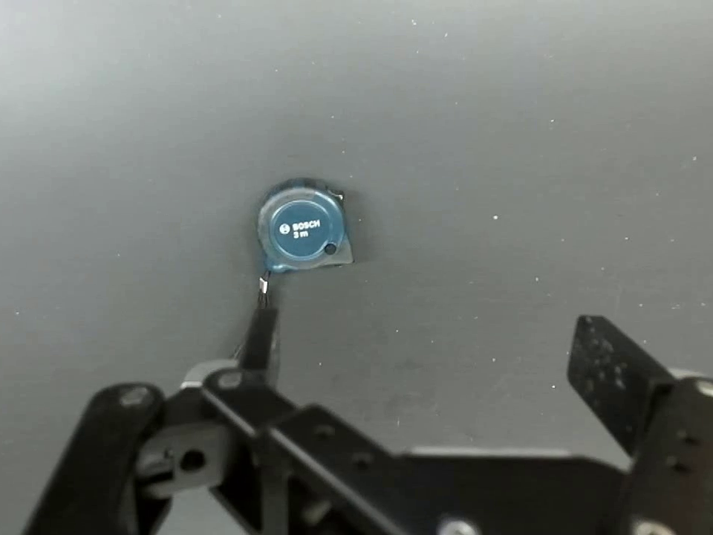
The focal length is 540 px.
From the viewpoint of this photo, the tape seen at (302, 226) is 0.360 m away.
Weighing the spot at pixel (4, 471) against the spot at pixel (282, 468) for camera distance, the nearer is the spot at pixel (282, 468).
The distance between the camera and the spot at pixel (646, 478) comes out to 0.084 m.
